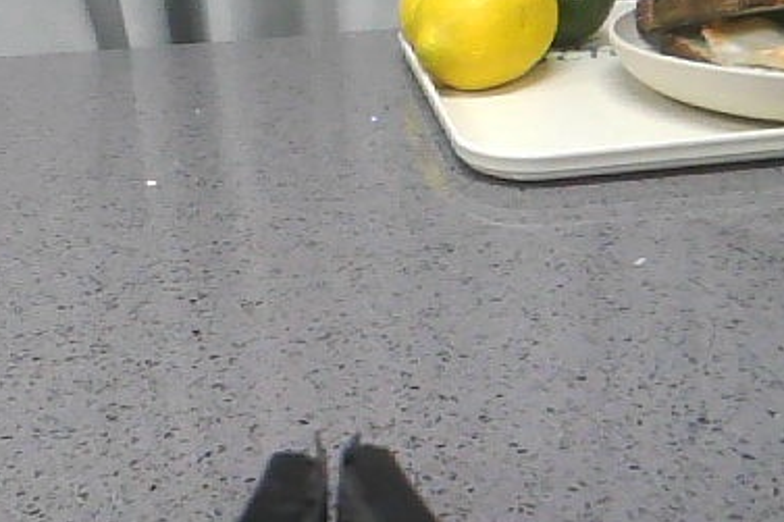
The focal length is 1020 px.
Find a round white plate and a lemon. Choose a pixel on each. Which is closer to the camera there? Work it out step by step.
Round white plate: at (760, 94), depth ≈ 42.5 cm
Lemon: at (485, 21), depth ≈ 49.5 cm
Compare the depths: 42.5 < 49.5
Answer: round white plate
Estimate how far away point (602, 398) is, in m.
0.269
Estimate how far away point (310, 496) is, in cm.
11.0
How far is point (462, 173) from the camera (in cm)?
42.9
